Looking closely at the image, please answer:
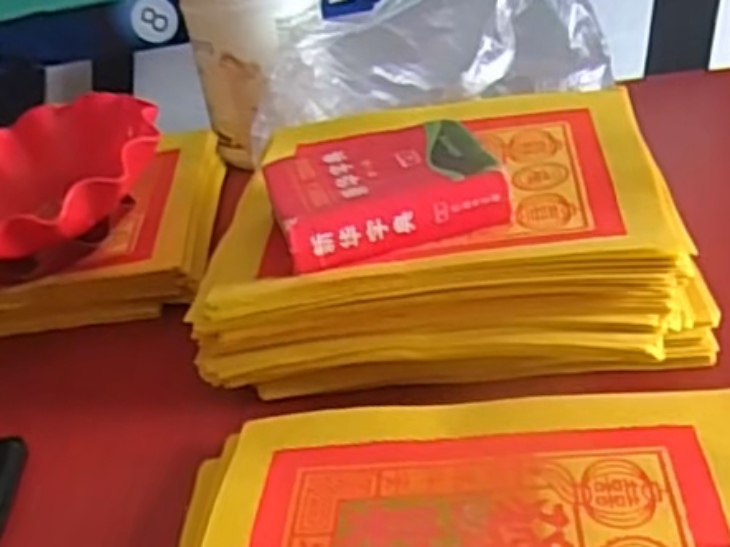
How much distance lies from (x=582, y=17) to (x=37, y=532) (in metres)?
0.55

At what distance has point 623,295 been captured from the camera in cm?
51.1

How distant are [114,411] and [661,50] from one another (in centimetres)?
95.3

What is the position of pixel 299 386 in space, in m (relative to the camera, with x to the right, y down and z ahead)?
(-0.039, 0.066, 0.559)

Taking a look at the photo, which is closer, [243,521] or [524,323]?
[243,521]

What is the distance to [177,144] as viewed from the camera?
2.828 ft

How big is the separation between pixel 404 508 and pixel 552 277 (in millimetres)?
154

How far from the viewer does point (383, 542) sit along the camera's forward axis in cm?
43.2

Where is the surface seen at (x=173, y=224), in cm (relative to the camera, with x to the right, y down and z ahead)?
(-14.6, -3.7, 72.1)

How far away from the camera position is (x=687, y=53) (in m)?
1.27

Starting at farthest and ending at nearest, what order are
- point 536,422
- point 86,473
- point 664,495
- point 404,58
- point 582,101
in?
point 404,58 > point 582,101 > point 86,473 > point 536,422 > point 664,495

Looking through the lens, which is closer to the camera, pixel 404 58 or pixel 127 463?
pixel 127 463

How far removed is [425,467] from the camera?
47.4 centimetres

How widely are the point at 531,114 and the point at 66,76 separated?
4.760ft

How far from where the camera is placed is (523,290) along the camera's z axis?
0.52m

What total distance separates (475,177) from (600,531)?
217 millimetres

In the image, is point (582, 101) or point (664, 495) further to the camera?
point (582, 101)

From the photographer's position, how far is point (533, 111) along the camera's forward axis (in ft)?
2.27

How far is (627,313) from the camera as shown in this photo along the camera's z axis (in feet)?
1.68

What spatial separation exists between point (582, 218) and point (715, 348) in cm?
10.3

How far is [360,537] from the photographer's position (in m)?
0.44

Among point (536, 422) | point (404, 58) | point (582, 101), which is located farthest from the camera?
point (404, 58)

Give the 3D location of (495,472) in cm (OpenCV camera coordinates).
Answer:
(6.3, 9.6, 46.1)
